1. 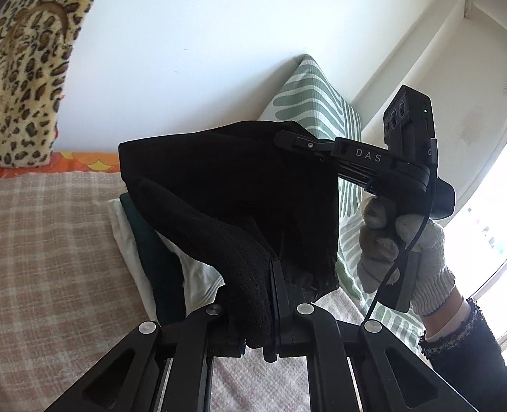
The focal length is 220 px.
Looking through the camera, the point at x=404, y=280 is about 169 millimeters away.
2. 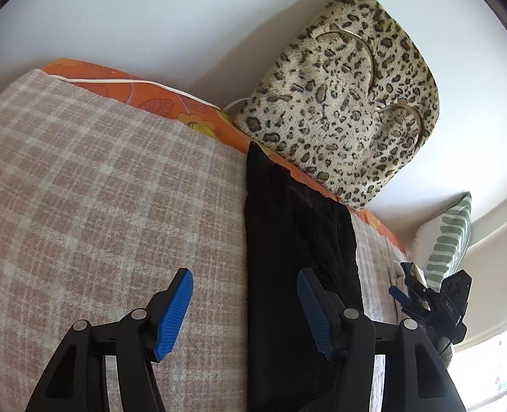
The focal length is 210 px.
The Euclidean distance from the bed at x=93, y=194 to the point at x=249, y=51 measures 337 millimeters.
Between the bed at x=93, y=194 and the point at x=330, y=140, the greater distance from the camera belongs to the point at x=330, y=140.
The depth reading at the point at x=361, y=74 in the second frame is 284 millimeters.
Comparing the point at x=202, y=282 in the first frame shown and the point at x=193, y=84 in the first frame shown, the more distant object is the point at x=193, y=84 in the first frame shown.
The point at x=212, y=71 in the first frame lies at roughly 453 millimeters from the camera.
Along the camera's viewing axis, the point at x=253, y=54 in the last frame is 314 millimeters out.
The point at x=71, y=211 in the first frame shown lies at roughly 227 millimeters from the camera.
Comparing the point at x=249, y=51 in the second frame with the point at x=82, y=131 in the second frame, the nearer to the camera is the point at x=82, y=131 in the second frame.
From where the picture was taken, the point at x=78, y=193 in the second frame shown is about 134 millimeters away.
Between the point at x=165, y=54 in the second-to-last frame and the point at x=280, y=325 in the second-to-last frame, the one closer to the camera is the point at x=280, y=325 in the second-to-last frame.
